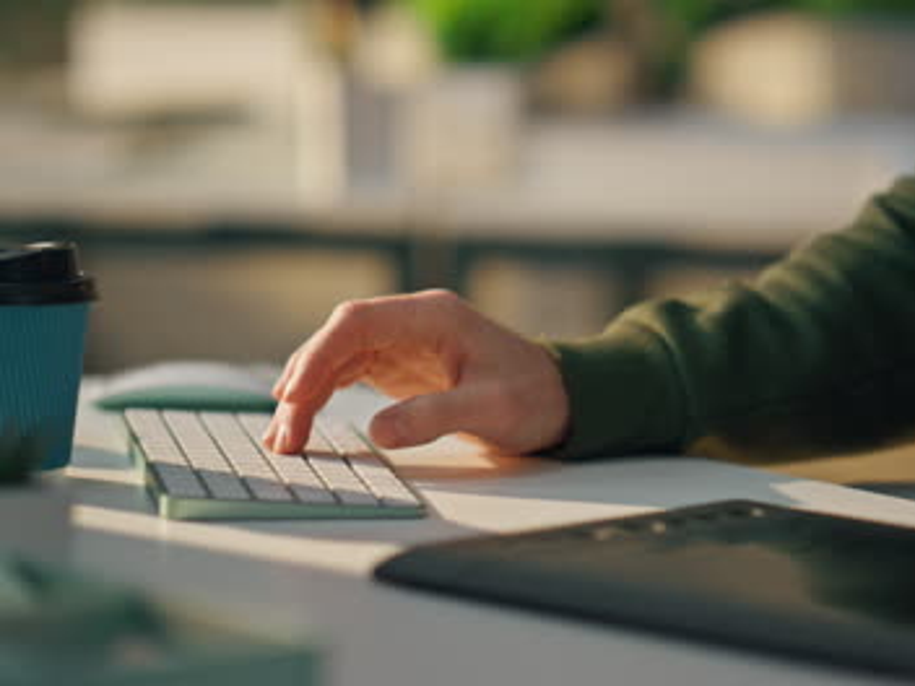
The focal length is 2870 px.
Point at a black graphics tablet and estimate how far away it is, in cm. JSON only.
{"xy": [760, 585], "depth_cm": 115.8}
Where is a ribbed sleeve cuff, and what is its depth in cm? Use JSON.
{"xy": [619, 396], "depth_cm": 151.4}
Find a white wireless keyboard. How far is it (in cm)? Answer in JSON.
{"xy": [258, 474], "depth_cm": 136.5}
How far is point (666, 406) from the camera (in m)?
1.530
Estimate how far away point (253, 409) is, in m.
1.555
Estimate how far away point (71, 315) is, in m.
1.395
